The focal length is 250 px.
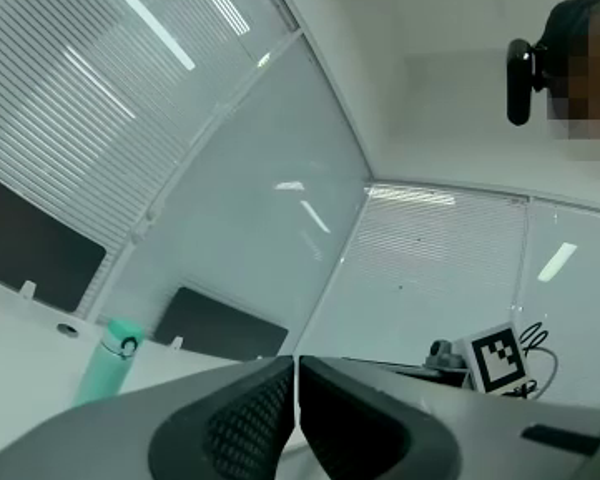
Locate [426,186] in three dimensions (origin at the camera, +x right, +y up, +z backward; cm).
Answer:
(94.8, 39.7, -175.0)

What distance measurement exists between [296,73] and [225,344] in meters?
1.43

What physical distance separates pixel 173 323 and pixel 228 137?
79.1 centimetres

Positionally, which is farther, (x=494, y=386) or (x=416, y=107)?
(x=416, y=107)

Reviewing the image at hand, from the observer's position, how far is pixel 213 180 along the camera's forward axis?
0.97 metres

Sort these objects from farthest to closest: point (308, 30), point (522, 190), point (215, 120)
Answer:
point (522, 190) > point (308, 30) > point (215, 120)

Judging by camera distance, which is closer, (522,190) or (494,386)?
(494,386)

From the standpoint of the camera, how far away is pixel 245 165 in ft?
3.50

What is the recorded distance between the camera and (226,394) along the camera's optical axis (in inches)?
2.90

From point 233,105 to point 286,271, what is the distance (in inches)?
35.51

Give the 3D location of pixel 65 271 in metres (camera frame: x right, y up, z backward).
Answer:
(-0.694, -0.097, -0.579)

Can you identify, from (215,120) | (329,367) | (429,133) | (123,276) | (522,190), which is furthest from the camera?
(429,133)

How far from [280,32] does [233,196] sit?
0.87 metres

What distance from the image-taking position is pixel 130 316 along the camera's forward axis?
0.80m

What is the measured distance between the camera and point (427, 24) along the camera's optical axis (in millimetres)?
1762

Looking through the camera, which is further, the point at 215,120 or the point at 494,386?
the point at 215,120

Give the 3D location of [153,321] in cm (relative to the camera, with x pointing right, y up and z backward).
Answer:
(-57.0, -32.1, -87.4)

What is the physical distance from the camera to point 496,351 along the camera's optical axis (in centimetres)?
20.3

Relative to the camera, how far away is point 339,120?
1.53 meters

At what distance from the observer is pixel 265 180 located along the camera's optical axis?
1168 mm

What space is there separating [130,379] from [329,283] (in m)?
1.40

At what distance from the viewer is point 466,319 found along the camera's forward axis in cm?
123.8

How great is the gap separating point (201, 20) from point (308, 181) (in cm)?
94.7
